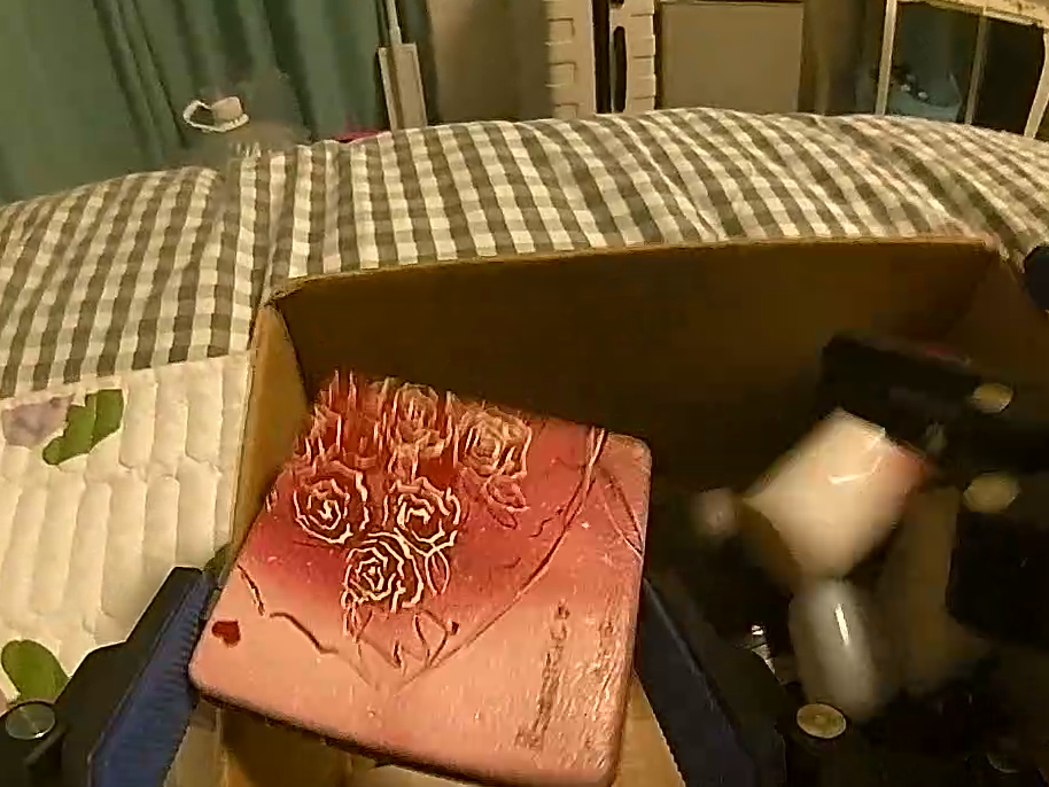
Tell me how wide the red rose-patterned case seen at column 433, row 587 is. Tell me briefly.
Best guess: 65 mm.
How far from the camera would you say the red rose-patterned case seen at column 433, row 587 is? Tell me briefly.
108 mm, roughly.
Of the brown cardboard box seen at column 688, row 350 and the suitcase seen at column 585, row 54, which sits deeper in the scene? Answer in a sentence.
That's the suitcase.
